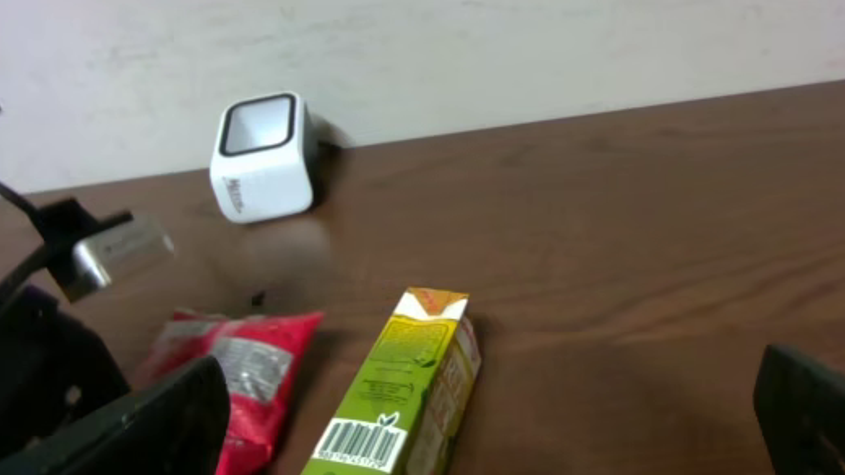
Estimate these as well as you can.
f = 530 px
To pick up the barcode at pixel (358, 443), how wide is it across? 1.8 centimetres
